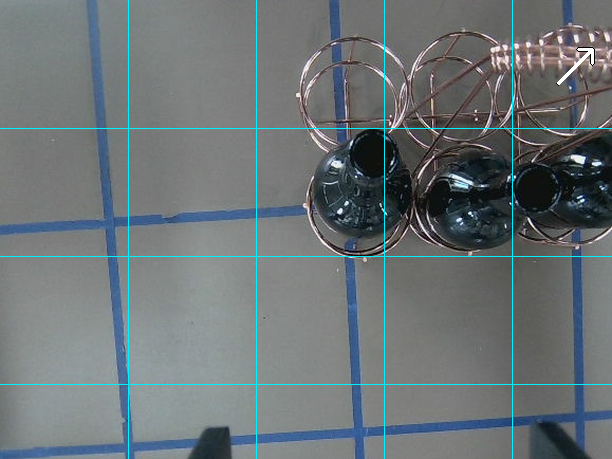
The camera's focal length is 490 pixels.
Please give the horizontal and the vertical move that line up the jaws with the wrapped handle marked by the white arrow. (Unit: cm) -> Right: 8.1 cm and up: 13.2 cm
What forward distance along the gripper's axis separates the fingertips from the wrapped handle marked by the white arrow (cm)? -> 3.1 cm
